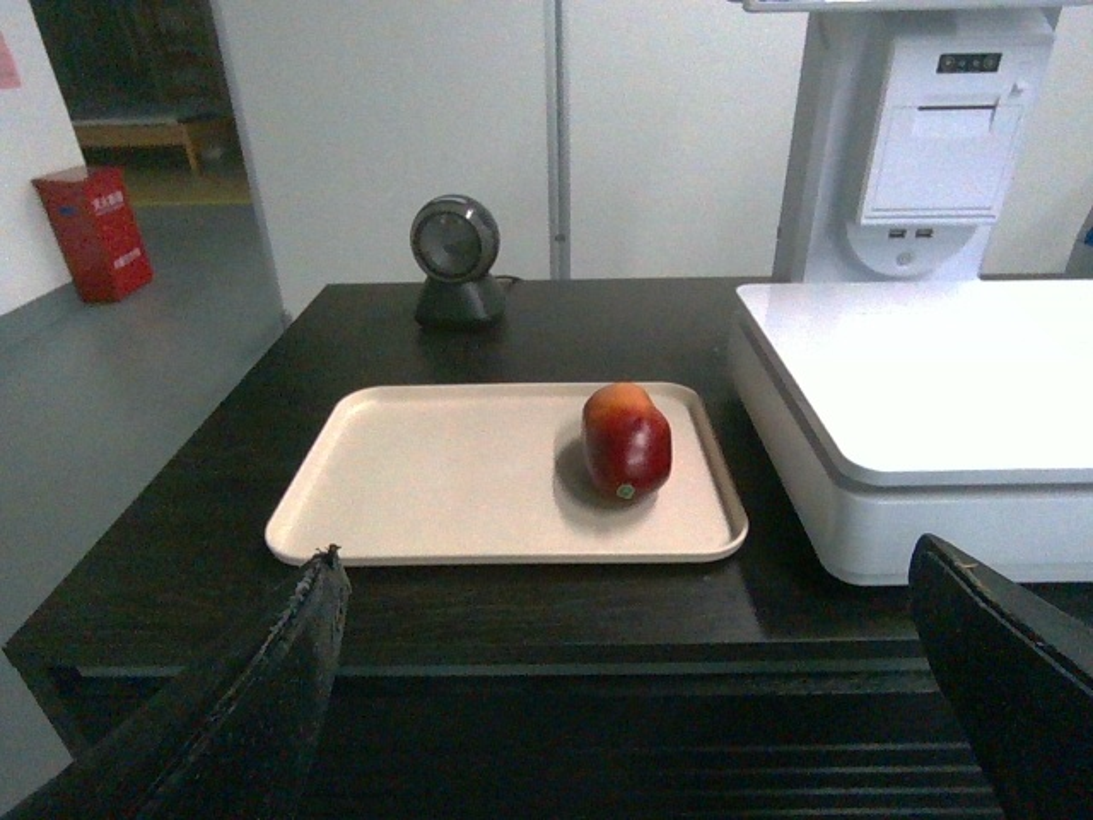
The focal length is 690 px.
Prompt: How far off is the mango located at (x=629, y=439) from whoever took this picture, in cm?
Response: Close to 44.1cm.

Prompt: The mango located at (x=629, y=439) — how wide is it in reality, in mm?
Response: Roughly 59mm.

